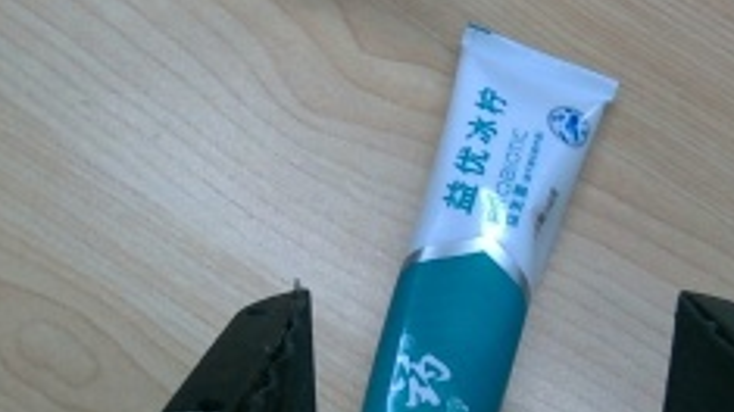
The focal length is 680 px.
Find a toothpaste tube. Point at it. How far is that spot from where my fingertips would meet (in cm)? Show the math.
Where the fingertips would meet: pixel (486, 335), depth ≈ 11.2 cm
Toothpaste tube: pixel (529, 101), depth ≈ 18.4 cm
Forward = object depth - fingertip depth = 18.4 - 11.2 = 7.2 cm
Right of the fingertips ≈ 1.7 cm
Down from the fingertips ≈ -5.9 cm
Straight-line distance = √(forward² + right² + down²) = √(7.2² + 1.7² + (-5.9)²) = 9.5 cm
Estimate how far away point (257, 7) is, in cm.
20.3
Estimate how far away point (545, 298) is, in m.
0.185
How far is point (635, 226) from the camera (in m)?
0.191
